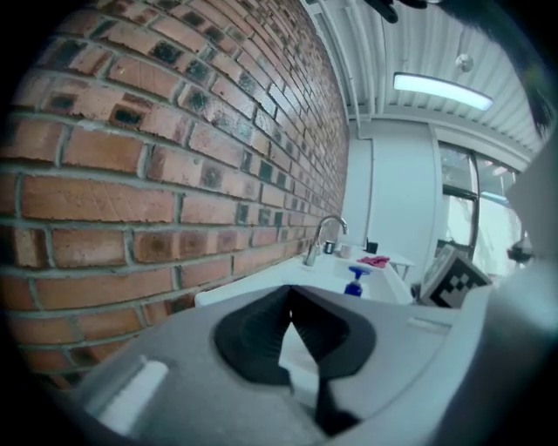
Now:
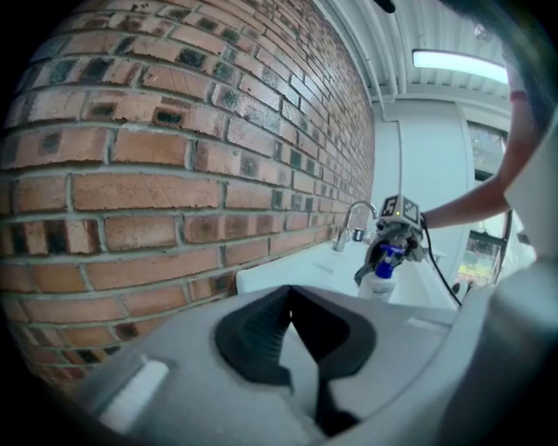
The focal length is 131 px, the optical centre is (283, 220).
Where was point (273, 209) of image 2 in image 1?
[237, 224]
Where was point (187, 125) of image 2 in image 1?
[146, 126]
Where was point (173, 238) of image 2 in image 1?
[121, 256]
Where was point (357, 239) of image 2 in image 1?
[328, 251]
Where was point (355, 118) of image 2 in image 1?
[331, 134]
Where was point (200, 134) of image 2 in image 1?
[159, 138]
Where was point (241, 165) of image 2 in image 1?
[202, 176]
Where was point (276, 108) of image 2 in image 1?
[249, 116]
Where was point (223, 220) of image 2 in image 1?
[178, 237]
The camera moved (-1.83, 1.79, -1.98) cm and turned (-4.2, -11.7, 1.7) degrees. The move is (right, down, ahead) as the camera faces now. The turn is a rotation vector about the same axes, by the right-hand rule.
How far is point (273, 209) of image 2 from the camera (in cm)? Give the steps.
Same point in image 1: (237, 224)
Lens distortion: small
With the camera's turn undone = (237, 224) rotated by (4.2, 11.7, -1.7) degrees = (265, 215)
Shift in x = 265 - 273 = -8 px, too small to triangulate
Depth by eye ≈ 32.5 cm
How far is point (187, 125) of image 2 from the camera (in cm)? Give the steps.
Same point in image 1: (146, 126)
Lens distortion: too large to triangulate
Depth by eye ≈ 15.1 cm
